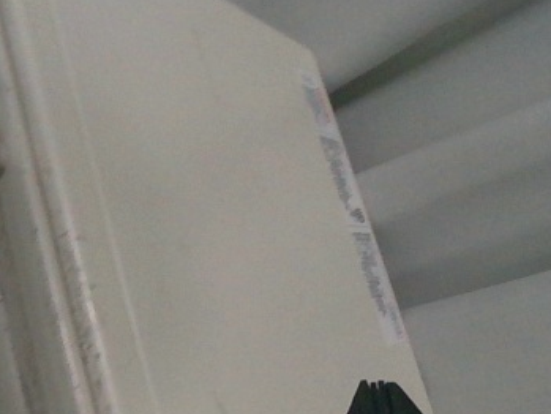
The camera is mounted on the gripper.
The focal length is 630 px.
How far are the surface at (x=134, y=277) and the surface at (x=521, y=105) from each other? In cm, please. 22.9 cm
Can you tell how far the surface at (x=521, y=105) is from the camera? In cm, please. 31.8 cm
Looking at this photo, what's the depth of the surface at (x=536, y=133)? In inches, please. 11.5 in
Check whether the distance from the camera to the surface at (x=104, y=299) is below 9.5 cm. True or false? false
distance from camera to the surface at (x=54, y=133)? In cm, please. 17.0 cm
